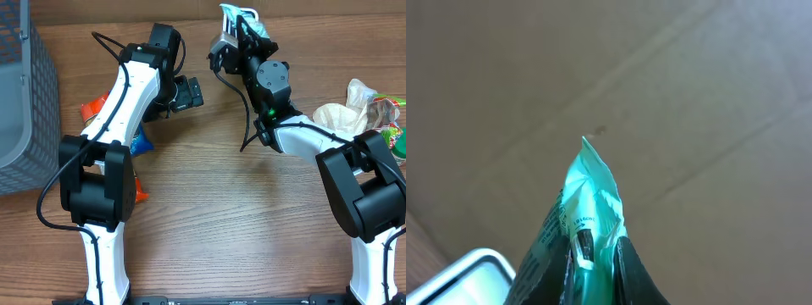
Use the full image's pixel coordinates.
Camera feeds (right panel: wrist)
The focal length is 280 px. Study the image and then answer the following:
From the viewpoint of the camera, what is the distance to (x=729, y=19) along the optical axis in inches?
11.22

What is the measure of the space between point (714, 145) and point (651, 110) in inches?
3.05

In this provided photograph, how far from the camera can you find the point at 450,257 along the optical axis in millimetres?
318

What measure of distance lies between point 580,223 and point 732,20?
0.287 meters

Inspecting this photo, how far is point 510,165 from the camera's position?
0.308m

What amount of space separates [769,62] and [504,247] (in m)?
0.356

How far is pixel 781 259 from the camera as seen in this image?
314mm

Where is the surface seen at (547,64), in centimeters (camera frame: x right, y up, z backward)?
(-6.7, 9.6, -29.4)

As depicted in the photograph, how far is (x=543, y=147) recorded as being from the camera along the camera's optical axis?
0.305 metres

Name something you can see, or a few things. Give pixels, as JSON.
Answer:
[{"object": "packet", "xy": [593, 195]}]

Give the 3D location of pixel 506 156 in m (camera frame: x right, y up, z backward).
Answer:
(-0.117, -0.004, -0.307)

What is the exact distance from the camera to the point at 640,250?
0.316 meters

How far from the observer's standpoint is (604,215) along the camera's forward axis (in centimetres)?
9.1

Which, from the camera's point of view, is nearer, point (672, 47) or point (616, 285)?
point (616, 285)

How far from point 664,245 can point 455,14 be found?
13.68 inches

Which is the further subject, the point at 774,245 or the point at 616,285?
the point at 774,245

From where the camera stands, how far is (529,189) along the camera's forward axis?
0.310 meters

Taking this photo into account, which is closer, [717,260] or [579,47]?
[579,47]
